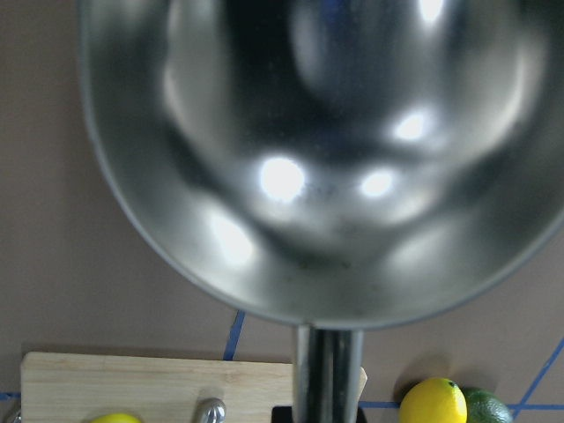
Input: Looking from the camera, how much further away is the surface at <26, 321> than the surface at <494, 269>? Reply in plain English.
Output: Close to 216 millimeters.
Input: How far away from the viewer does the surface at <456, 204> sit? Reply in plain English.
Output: 153 millimeters from the camera.
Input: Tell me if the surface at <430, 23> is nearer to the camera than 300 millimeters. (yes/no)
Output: Yes.
